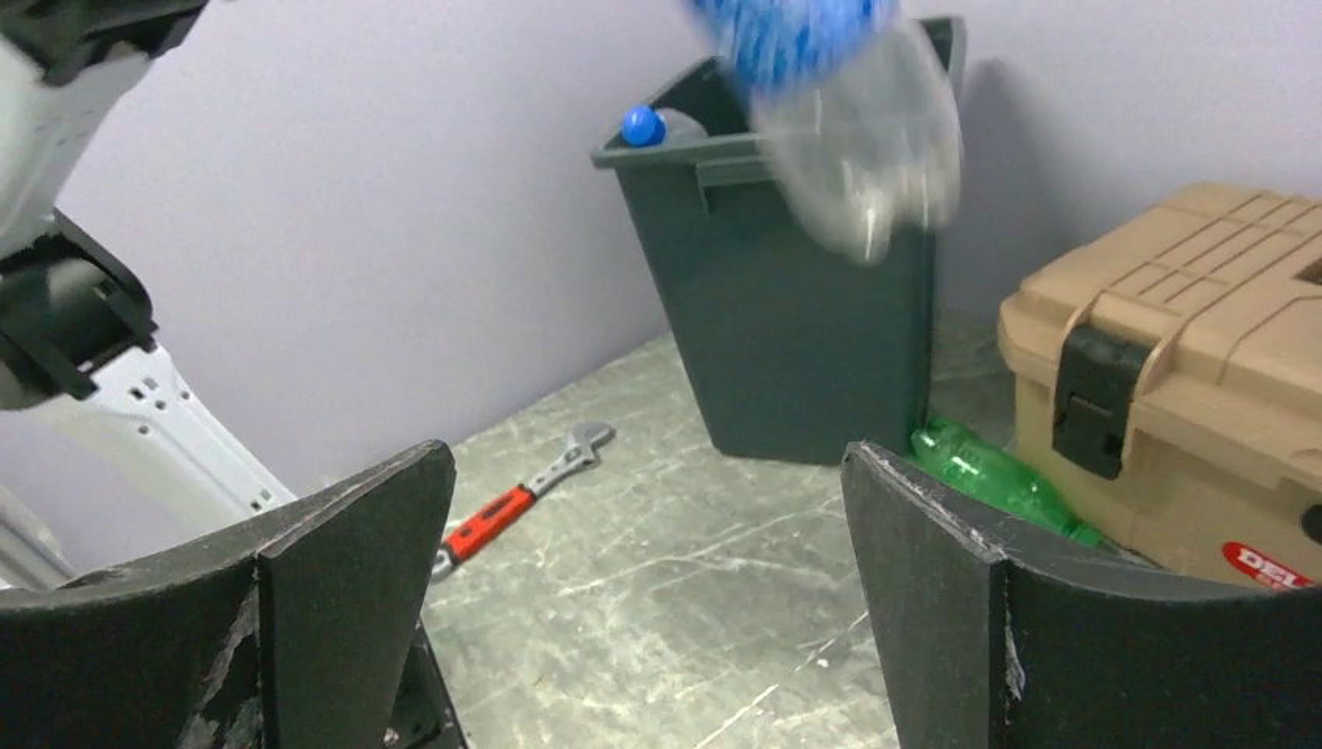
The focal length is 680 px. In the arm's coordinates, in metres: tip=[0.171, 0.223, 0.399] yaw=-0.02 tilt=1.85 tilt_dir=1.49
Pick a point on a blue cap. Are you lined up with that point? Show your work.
Blue cap: at (644, 125)
Spot straight below the gripper: below the image
Gap right in the image ≈ -0.025 m
Gap up in the image ≈ 0.418 m
Image right, in the arm's axes = (cos(yaw), sin(yaw)) = (cos(-0.02), sin(-0.02)) = (1.000, -0.020)
Image up, in the arm's axes = (-sin(yaw), cos(yaw)) = (0.020, 1.000)
Move = gap right · image right + gap up · image up = -0.025 · (1.000, -0.020) + 0.418 · (0.020, 1.000) = (-0.017, 0.418) m
Goal = tip + move = (0.171, 0.223) + (-0.017, 0.418) = (0.154, 0.641) m
Distance to move = √((-0.017)² + 0.418²) = 0.418 m
Lined up (within 0.02 m)? 0.418 ≥ 0.02, so no
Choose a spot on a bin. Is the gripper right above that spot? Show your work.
Bin: at (800, 326)
Spot straight below the gripper: below the image
Gap right in the image ≈ 0.065 m
Gap up in the image ≈ 0.383 m
Image right, in the arm's axes = (cos(yaw), sin(yaw)) = (cos(-0.02), sin(-0.02)) = (1.000, -0.020)
Image up, in the arm's axes = (-sin(yaw), cos(yaw)) = (0.020, 1.000)
Move = gap right · image right + gap up · image up = 0.065 · (1.000, -0.020) + 0.383 · (0.020, 1.000) = (0.073, 0.382) m
Goal = tip + move = (0.171, 0.223) + (0.073, 0.382) = (0.244, 0.605) m
Distance to move = √(0.073² + 0.382²) = 0.389 m
Lined up (within 0.02 m)? 0.389 ≥ 0.02, so no
